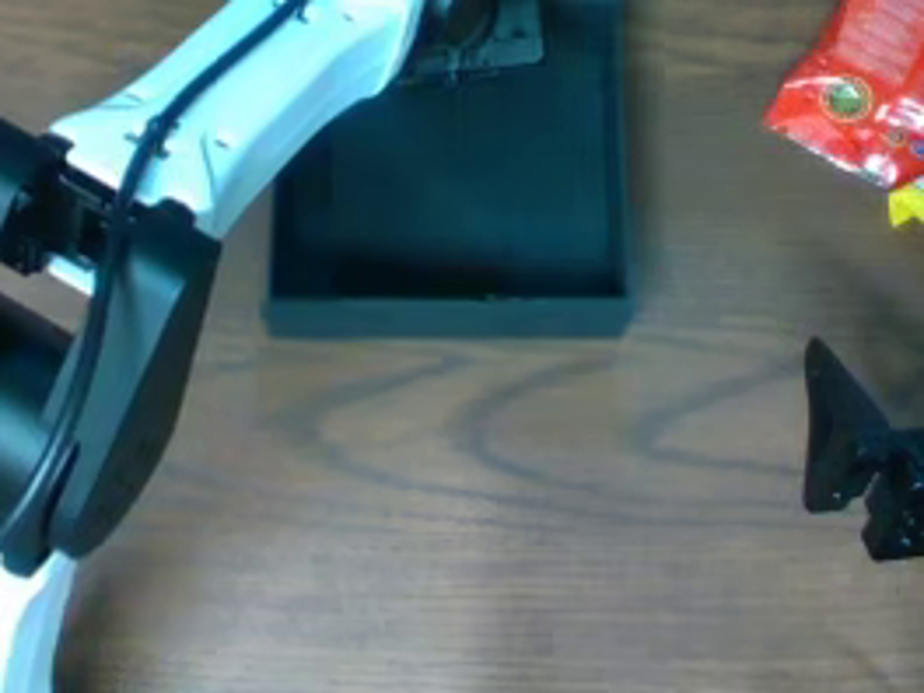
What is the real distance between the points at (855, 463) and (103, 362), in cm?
36.2
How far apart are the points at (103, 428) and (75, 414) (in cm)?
1.0
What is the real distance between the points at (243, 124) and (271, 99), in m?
0.018
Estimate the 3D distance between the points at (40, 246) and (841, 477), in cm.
37.3
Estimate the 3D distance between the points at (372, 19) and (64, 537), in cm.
22.1
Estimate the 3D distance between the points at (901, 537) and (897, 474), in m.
0.038
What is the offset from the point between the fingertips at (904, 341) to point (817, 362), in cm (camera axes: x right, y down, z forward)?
-4.8, 0.7, -2.3
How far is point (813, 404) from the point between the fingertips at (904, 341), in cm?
6.2
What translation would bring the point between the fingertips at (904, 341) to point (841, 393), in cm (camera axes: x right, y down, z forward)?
-4.6, 1.7, -6.1
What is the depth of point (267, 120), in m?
0.553
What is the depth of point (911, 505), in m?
0.696
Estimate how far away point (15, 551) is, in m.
0.523
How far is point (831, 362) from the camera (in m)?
0.748
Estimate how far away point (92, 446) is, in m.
0.495
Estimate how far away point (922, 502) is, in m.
0.696
